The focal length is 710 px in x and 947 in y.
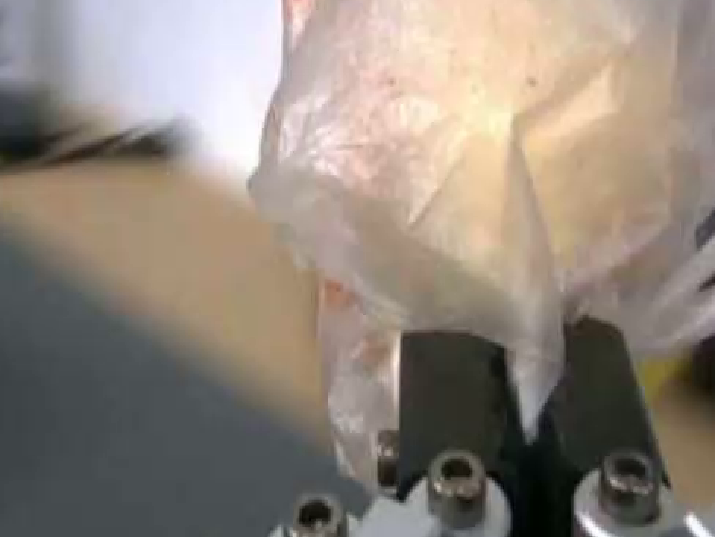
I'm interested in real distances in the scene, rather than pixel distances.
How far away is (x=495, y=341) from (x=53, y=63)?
955 millimetres

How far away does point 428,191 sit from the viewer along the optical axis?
11.9 centimetres

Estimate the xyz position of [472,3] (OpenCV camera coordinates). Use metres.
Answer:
(0.020, -0.034, 0.122)

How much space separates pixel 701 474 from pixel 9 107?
2.325 feet

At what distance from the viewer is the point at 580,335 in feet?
0.389

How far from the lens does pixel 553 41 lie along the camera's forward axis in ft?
0.386

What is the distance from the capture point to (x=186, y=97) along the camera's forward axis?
34.15 inches

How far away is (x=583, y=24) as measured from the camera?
0.118 m

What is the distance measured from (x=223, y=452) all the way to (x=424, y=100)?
1.144 feet

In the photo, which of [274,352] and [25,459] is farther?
[274,352]

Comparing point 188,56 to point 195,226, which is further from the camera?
point 188,56

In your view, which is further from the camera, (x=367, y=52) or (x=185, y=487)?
(x=185, y=487)

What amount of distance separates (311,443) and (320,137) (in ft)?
1.154

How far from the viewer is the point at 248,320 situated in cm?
57.5

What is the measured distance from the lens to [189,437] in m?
0.444

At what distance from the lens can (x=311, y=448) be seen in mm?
457

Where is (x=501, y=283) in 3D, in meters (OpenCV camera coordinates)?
(0.024, 0.002, 0.115)

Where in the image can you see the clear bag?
(509, 112)
